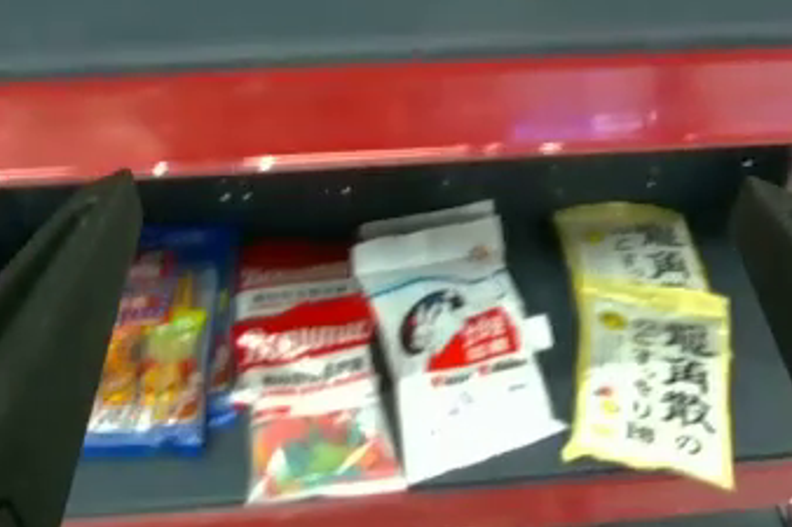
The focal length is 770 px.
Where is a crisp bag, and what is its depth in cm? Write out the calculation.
Pixel: (434, 272)
Opposite edges: (416, 233), (488, 458)
Size in pixels = sqrt((488 - 416)^2 + (458 - 233)^2) = 236 px
Real size: about 20.9 cm
Depth = focal length * real size / size in pixels = 770 * 20.9 / 236 = 68.2 cm
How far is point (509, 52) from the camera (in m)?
0.315
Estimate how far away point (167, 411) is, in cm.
63.2
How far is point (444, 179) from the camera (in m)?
0.776
